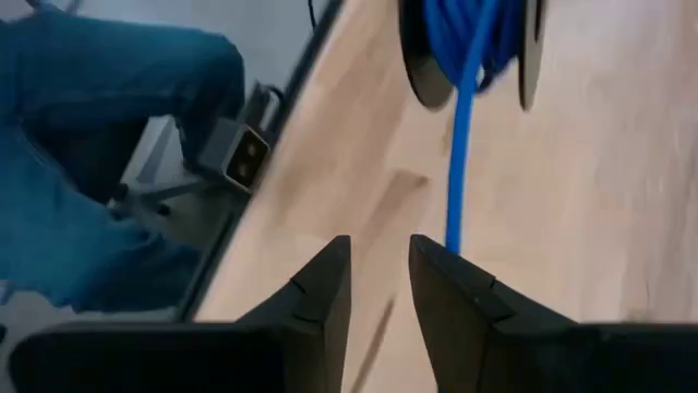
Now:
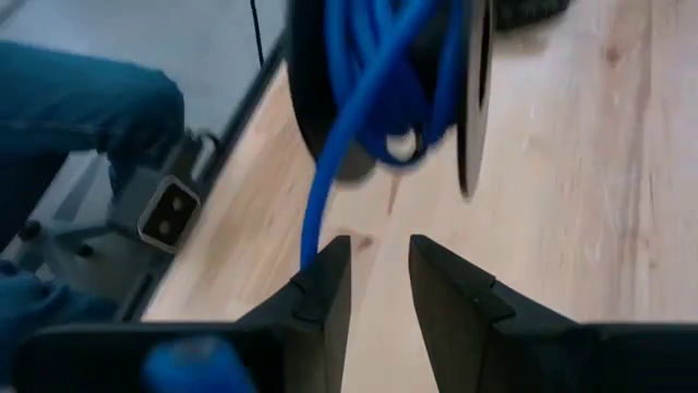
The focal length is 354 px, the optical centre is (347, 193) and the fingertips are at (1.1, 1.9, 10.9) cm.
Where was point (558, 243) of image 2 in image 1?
[617, 179]
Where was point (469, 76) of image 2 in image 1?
[528, 2]
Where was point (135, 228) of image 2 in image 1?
[221, 170]
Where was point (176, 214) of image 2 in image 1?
[251, 159]
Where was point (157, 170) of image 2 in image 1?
[234, 120]
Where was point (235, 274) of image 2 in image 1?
[305, 213]
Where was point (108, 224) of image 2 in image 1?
[194, 170]
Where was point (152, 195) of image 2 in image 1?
[231, 141]
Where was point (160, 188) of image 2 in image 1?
[238, 134]
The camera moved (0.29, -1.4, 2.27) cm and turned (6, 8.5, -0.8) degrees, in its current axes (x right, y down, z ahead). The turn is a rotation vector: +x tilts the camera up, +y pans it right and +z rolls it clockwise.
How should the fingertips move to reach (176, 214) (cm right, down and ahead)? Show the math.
In image 1: (251, 159)
Lens distortion: small
With the camera's turn undone = (251, 159) rotated by (-6, -8.5, 0.8) degrees = (193, 194)
Disparity in y = 194 - 214 = -20 px
Pixels from centre = 194 - 193 = 1 px
Depth = (focal length × move down - pixels from centre × move ahead) / disparity = (354 × (-1.4) - 1 × 2.27) / (-20) = (-495.6 - 2.27) / (-20) = -497.87 / (-20) = 24.9 cm
Right of the camera = (x - centre x) × depth / focal length = (176 - 347) × 24.9 / 354 = -12.0 cm
Down from the camera = (y - centre y) × depth / focal length = (214 - 193) × 24.9 / 354 = 1.5 cm
Offset = (right, down, depth) - fingertips = (-12.0, 1.5, 24.9) - (1.1, 1.9, 10.9) = (-13.1, -0.4, 14.0) cm
If I closed now, would that point be between the fingertips? no
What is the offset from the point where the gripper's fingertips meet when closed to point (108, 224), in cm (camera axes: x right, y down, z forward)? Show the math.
In image 1: (194, 170)
Lens distortion: small, but the parallax is too slight for a reliable depth
Estimated depth ≈ 21.8 cm
Right of the camera ≈ -14.9 cm
Down from the camera ≈ 1.9 cm
Offset = (right, down, depth) - fingertips = (-14.9, 1.9, 21.8) - (1.1, 1.9, 10.9) = (-16.0, 0.0, 10.9) cm
If I closed now, would that point be between the fingertips? no
